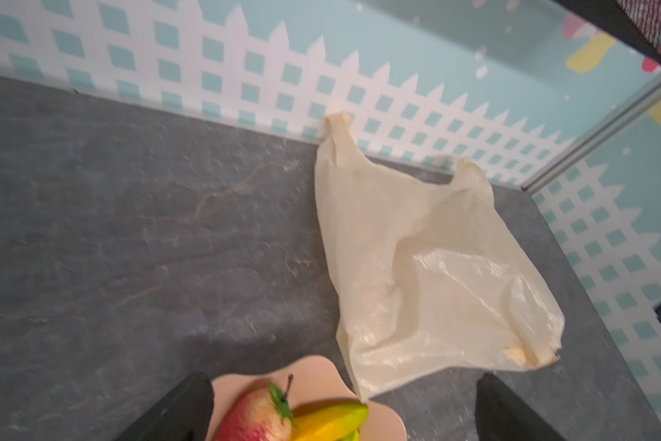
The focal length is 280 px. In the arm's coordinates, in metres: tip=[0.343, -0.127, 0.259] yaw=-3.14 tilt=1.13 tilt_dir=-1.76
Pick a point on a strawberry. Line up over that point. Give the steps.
Strawberry: pixel (248, 437)
Going straight down, the gripper lands at: (257, 426)
Offset right in the picture ~ -0.005 m
Offset up in the picture ~ -0.006 m
Picture right, in the arm's axes = (cos(yaw), sin(yaw)) = (cos(-3.14), sin(-3.14)) = (-1.000, -0.002)
Picture up, in the arm's axes = (-sin(yaw), cos(yaw)) = (0.002, -1.000)
Move = offset right * picture right + offset up * picture up = -0.005 * (-1.000, -0.002) + (-0.006) * (0.002, -1.000) = (0.005, 0.006) m
Target = tip + move = (0.343, -0.127) + (0.005, 0.006) = (0.348, -0.121) m
Length of the move = sqrt(0.005**2 + 0.006**2) = 0.008 m
Already lined up (within 0.02 m)? 0.008 < 0.02, so yes
